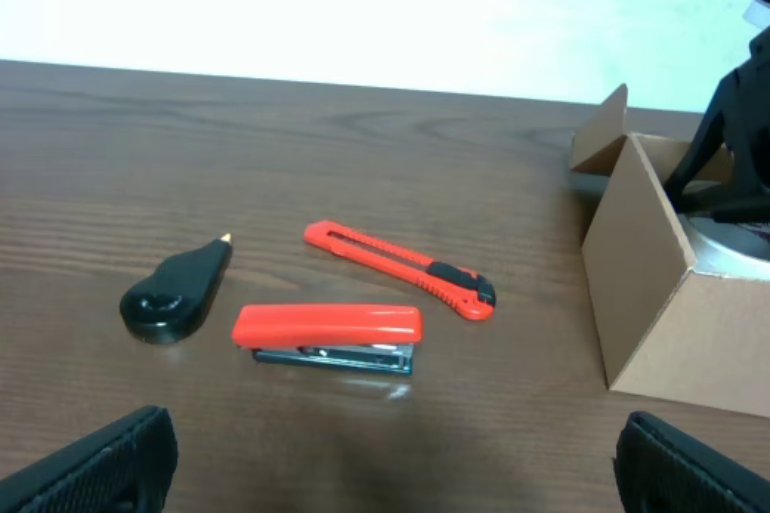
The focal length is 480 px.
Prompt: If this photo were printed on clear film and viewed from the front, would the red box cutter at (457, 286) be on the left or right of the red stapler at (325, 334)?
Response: right

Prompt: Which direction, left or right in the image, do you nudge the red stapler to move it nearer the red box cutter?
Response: right

